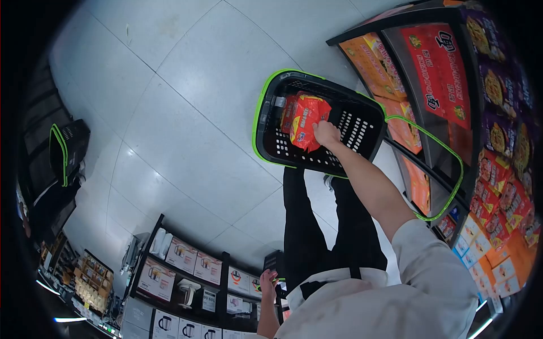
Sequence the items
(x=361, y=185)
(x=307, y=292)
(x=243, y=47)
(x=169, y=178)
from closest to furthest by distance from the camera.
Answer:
(x=361, y=185) → (x=307, y=292) → (x=243, y=47) → (x=169, y=178)

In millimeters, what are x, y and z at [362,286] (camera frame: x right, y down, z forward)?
(216, 281, 364)

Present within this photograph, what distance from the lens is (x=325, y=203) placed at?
4.570 feet

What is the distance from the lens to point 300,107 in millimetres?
594

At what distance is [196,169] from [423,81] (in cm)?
140.9

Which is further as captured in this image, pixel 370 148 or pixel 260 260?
pixel 260 260

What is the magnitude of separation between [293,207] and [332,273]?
1.096ft

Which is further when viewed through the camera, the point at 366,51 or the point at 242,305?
the point at 242,305

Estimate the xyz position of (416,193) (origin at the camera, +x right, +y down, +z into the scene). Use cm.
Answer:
(127.8, 12.2, 127.8)

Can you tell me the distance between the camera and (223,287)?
145.1 cm

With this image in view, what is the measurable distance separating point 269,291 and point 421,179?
1.240m

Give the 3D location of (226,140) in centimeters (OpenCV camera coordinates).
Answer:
(-35.9, -26.3, 106.4)

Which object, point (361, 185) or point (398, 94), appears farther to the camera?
point (398, 94)

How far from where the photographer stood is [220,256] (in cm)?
177.0

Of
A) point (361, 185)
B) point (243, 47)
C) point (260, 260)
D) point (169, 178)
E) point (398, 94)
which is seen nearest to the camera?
point (361, 185)

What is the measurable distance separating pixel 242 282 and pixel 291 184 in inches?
60.91

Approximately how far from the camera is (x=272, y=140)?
80.3 centimetres

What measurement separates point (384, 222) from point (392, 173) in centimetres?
127.0

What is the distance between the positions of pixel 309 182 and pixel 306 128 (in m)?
0.976

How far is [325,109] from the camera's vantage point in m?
0.557

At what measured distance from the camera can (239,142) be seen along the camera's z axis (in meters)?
1.077

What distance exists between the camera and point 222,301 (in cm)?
131.6

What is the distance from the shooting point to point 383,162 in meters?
1.232
